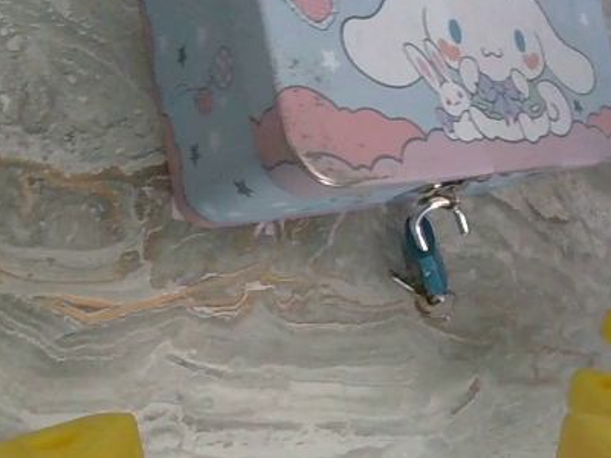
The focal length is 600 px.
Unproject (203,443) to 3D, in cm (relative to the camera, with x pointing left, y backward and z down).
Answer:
(3.2, -19.3, 6.8)

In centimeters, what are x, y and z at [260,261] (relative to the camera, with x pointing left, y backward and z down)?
(1.6, -21.7, 1.2)

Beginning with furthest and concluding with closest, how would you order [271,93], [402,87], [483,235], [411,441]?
[483,235]
[411,441]
[402,87]
[271,93]

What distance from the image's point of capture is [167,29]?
19.1 centimetres

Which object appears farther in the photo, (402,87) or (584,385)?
(584,385)

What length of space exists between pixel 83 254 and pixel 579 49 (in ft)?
0.638

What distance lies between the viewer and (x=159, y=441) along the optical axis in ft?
0.609

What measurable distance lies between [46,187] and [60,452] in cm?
11.9

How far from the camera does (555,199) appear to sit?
33.2 cm

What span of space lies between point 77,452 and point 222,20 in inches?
4.61

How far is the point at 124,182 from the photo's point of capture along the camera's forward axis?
19.5cm

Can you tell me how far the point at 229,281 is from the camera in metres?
0.209

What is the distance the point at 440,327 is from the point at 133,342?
13.5 cm

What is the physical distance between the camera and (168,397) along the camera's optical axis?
19.0cm

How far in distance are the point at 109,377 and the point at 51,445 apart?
10.4 cm

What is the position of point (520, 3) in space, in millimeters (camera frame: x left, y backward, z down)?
(-76, -207, -80)

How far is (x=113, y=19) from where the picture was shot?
202 millimetres

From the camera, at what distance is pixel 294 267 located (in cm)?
22.5

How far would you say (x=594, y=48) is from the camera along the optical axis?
0.763 ft

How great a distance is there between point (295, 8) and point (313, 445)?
14.9 centimetres

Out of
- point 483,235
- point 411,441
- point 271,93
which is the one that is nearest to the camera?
point 271,93

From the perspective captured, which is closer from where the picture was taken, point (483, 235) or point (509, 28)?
point (509, 28)

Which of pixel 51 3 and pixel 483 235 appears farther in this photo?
pixel 483 235
